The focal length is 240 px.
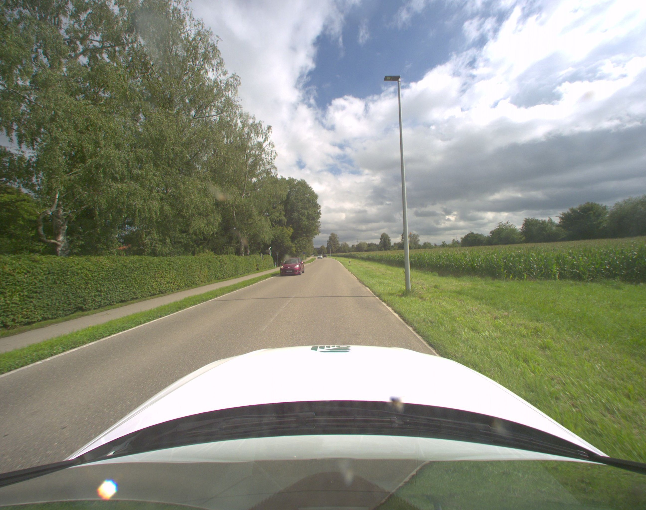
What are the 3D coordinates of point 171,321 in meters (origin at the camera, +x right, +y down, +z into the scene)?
(-4.05, 1.74, 6.29)

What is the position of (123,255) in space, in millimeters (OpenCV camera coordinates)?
(-12134, 88, 14372)

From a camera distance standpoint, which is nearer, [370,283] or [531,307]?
[531,307]

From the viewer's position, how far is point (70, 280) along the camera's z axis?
31.3 ft

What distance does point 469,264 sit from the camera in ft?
53.0

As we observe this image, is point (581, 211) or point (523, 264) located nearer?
point (523, 264)

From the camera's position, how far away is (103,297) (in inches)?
430

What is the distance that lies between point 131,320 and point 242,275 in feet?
69.9

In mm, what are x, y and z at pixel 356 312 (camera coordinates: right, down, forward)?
(753, 1528, 6363)

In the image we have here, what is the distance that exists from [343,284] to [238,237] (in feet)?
87.7

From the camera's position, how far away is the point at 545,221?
78.0 metres

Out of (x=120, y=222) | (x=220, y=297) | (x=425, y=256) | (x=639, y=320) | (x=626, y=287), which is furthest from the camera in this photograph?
(x=425, y=256)

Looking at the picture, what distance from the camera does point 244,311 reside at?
6.77 meters

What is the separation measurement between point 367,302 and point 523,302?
169 inches

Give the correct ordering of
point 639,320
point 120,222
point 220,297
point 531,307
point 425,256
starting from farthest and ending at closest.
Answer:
point 425,256
point 120,222
point 220,297
point 531,307
point 639,320

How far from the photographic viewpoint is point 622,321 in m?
4.89

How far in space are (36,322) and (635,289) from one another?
23807 mm

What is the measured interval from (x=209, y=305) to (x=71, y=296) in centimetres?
646

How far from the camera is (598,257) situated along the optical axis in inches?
508

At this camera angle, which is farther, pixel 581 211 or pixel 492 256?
pixel 581 211

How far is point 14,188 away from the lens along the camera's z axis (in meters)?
9.19

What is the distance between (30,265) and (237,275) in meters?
17.8

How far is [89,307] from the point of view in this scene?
33.7 feet
